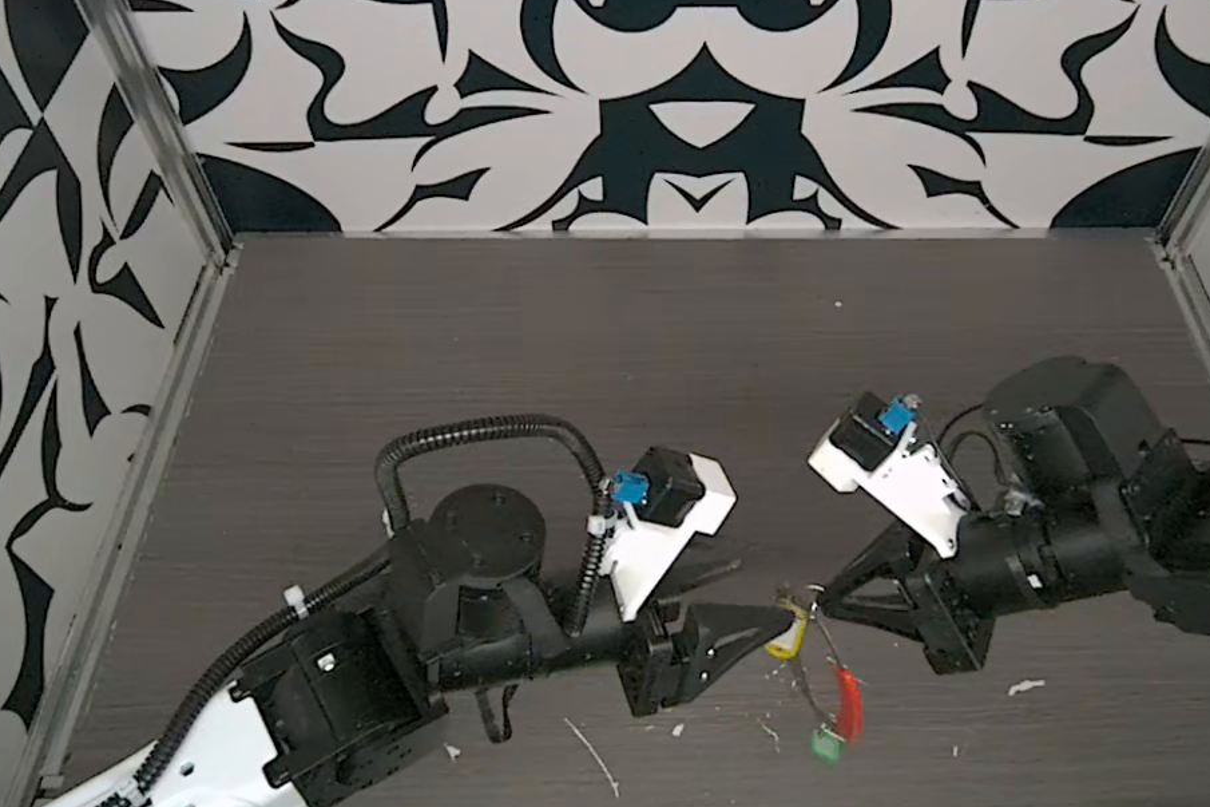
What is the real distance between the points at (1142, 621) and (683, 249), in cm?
83.5
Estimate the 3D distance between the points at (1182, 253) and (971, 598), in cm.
91.4
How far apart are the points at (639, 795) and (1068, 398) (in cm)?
53.8
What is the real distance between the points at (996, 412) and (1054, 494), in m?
0.049
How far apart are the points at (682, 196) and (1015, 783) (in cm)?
72.0
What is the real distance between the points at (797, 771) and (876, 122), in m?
0.706
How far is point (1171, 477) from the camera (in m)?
0.483
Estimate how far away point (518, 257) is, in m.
1.252
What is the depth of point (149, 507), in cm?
103.1
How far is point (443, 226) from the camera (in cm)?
125.6
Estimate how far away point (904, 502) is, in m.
0.553
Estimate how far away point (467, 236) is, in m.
1.245
